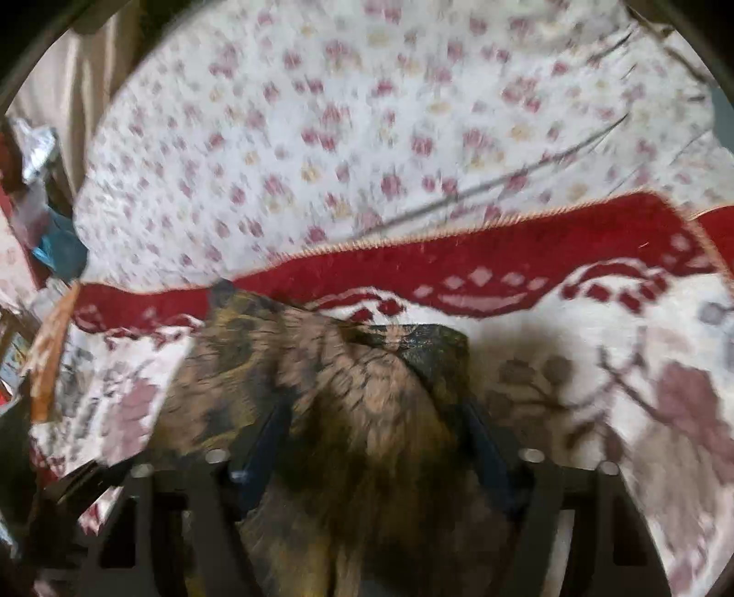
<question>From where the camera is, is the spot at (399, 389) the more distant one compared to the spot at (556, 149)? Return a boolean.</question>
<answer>false</answer>
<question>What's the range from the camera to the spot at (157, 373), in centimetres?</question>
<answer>It's 27.7 cm away.</answer>
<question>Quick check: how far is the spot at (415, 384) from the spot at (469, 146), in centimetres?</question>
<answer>About 27.6 cm, straight-line.</answer>
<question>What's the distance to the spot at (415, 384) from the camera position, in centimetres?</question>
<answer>I'd say 14.0 cm.</answer>
